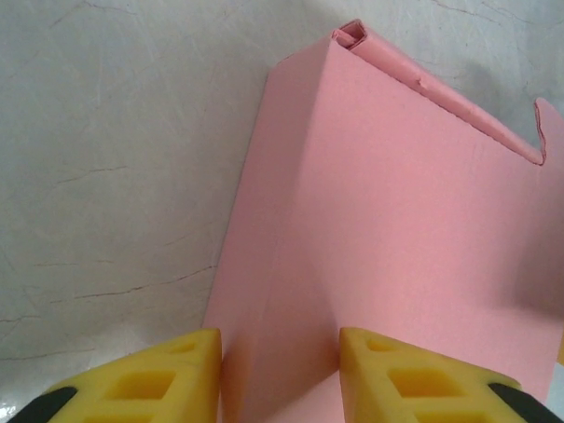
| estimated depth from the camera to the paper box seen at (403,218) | 10 centimeters. |
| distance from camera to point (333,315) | 9 centimeters. |
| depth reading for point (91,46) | 9 centimeters. |
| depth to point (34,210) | 9 centimeters. |
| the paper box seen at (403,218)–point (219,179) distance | 6 centimeters. |
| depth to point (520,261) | 13 centimeters. |
